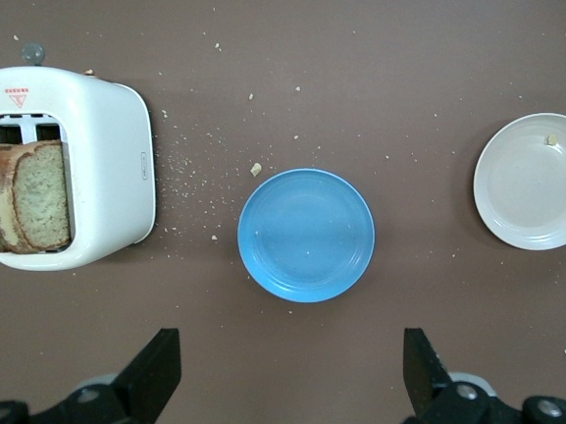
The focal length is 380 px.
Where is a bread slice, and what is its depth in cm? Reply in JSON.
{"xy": [33, 195], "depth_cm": 36.6}
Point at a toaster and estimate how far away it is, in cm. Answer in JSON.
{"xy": [99, 119], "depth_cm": 42.1}
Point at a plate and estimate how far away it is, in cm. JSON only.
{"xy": [541, 183], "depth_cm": 54.9}
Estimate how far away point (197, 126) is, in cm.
55.8
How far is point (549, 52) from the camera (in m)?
0.545
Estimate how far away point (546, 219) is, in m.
0.558
